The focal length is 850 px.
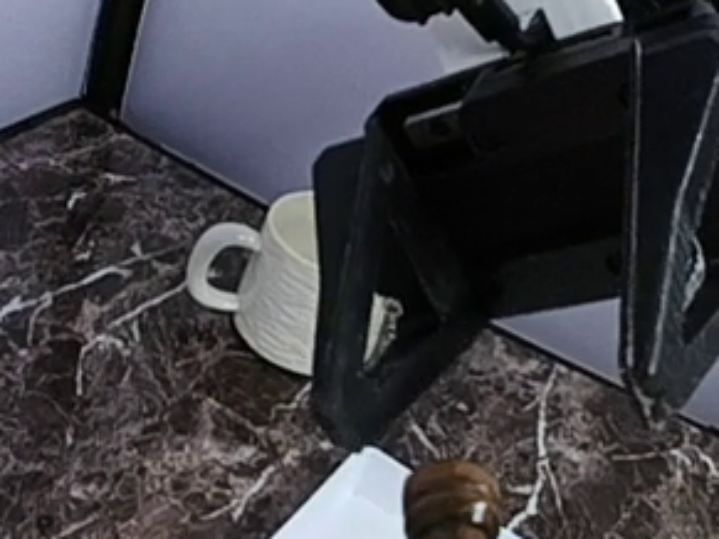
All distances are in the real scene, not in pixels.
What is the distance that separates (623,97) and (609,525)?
405 mm

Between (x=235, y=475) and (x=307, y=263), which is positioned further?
(x=307, y=263)

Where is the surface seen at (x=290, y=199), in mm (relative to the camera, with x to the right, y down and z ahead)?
(-46, -46, 559)

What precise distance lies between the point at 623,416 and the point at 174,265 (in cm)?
34.9

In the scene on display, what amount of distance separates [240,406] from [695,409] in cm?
41.9

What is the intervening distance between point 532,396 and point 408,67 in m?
0.28

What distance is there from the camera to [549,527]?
0.50 m

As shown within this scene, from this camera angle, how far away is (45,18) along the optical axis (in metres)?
0.68

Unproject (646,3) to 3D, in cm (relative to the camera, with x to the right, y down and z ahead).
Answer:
(9.0, -8.3, 24.7)

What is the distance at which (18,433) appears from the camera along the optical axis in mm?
442

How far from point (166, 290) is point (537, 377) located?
0.28 meters

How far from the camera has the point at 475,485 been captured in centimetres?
10.8

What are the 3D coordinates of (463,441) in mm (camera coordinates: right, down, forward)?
(66, 113, 549)

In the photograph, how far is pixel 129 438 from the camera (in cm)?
46.9

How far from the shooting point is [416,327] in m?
0.22

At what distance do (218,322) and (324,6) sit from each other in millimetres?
289

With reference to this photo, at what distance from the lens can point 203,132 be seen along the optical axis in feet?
2.60

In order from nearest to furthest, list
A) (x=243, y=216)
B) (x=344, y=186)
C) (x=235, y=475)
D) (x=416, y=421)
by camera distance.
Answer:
(x=344, y=186), (x=235, y=475), (x=416, y=421), (x=243, y=216)

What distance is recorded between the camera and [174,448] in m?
0.47

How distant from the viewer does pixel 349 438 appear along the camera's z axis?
18.1cm

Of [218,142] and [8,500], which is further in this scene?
[218,142]

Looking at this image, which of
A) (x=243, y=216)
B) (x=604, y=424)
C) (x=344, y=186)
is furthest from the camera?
(x=243, y=216)

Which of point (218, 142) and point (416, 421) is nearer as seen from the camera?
point (416, 421)
